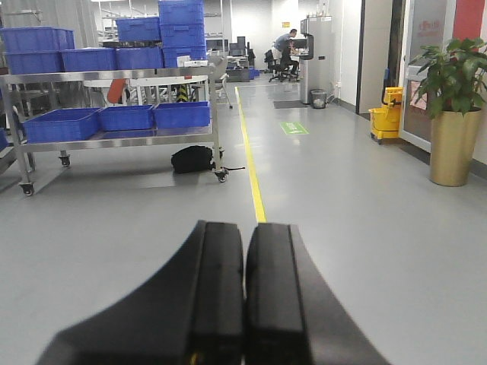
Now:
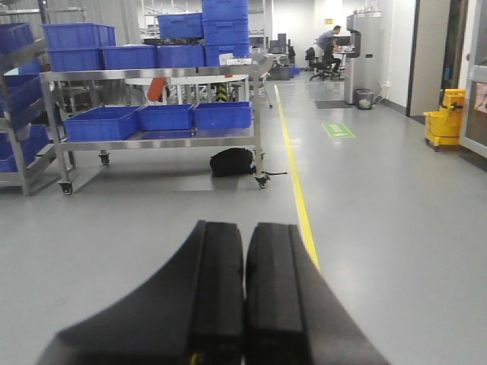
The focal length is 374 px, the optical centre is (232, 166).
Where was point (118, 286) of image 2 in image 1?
[84, 275]
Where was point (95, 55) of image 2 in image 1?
[54, 58]
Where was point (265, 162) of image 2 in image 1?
[224, 158]
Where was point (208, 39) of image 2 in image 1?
[166, 42]
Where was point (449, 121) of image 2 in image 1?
[389, 116]
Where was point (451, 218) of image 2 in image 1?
[389, 202]
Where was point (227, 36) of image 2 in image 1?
[183, 40]
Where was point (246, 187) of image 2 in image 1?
[206, 182]
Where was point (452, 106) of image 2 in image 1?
[392, 102]
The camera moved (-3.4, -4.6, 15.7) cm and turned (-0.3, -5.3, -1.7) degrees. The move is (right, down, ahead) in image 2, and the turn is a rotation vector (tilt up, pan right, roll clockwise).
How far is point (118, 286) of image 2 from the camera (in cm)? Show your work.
In image 1: (84, 275)
Lens distortion: small
With the camera's turn undone = (84, 275) rotated by (0.3, 5.3, 1.7) degrees = (120, 266)
Disparity in y = 266 − 286 = -20 px
Pixels from centre = 266 − 166 = 100 px
Depth = (focal length × move down − pixels from centre × move ahead) / disparity = (374 × (-4.6) − 100 × 15.7) / (-20) = (-1720.4 − 1570) / (-20) = -3290.4 / (-20) = 164.5 cm
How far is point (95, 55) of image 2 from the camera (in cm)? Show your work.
In image 1: (54, 58)
Lens distortion: small
With the camera's turn undone = (54, 58) rotated by (0.3, 5.3, 1.7) degrees = (98, 55)
Disparity in x = 98 − 95 = 3 px, too small to triangulate
Estimated depth ≈ 244.5 cm
